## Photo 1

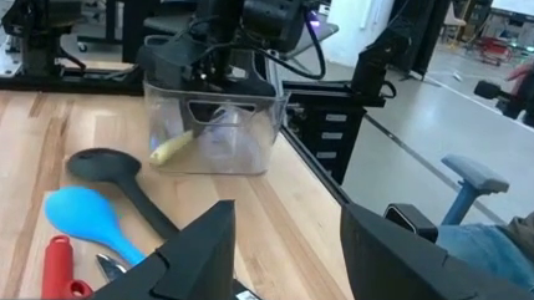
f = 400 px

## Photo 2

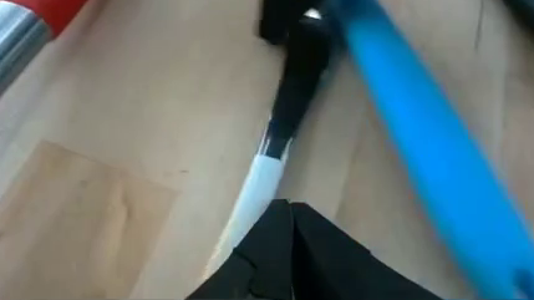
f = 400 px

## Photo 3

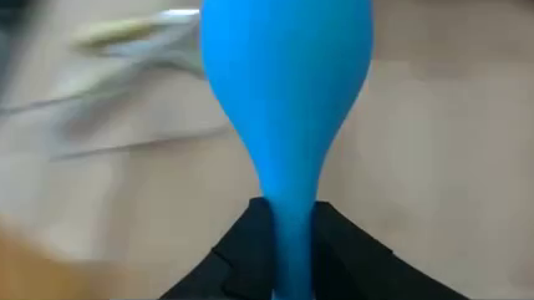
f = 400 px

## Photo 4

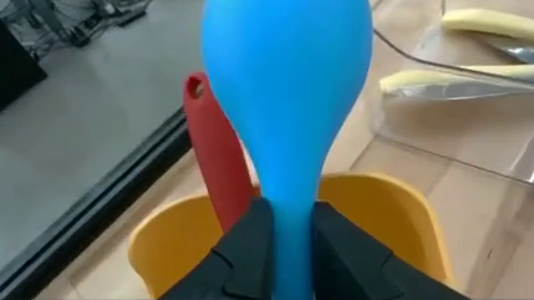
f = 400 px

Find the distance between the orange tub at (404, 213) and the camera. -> 0.182 metres
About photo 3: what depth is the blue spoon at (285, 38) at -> 0.097 metres
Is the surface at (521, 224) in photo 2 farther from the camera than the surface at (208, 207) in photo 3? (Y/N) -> N
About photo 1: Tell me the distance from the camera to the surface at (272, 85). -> 0.506 metres
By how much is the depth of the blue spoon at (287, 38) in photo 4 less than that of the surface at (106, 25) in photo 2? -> 0.043 metres
